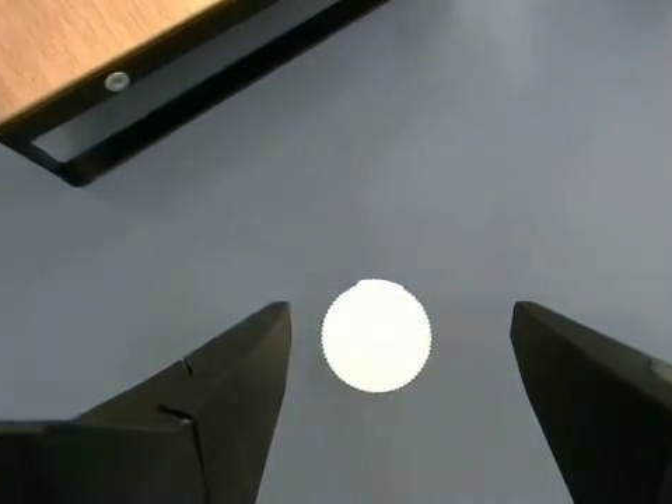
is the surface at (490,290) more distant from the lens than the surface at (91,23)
Yes
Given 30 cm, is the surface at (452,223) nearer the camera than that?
Yes
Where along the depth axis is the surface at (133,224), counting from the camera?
Approximately 17.0 cm
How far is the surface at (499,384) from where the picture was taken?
Approximately 15.9 cm
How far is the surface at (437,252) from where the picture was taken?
Approximately 16.8 cm
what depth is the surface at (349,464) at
Approximately 15.4 cm
